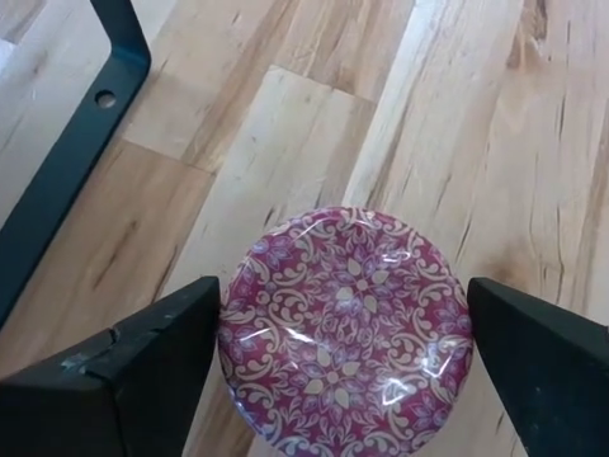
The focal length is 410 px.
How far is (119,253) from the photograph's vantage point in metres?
0.130

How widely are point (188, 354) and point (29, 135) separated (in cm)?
10.2

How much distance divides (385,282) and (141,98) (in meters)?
0.105

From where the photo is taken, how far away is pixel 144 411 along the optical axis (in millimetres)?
68

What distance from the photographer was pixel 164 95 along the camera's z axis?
0.468 feet

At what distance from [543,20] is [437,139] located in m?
0.070

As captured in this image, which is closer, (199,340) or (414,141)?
(199,340)

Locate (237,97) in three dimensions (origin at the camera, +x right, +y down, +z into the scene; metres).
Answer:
(-0.023, -0.046, 0.144)

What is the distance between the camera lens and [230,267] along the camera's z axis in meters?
0.131

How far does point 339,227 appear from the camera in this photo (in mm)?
96

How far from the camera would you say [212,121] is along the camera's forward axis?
14.2 centimetres

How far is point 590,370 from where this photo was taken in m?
0.065

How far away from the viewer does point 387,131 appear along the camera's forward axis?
0.478ft

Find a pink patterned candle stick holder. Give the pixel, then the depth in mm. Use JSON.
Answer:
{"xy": [341, 326], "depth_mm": 92}

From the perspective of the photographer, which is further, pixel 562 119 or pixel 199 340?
pixel 562 119

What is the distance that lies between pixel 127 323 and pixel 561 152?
15.3cm

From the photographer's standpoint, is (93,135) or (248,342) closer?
(248,342)

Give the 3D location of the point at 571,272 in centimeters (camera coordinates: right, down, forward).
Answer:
(9.1, 1.5, 13.9)
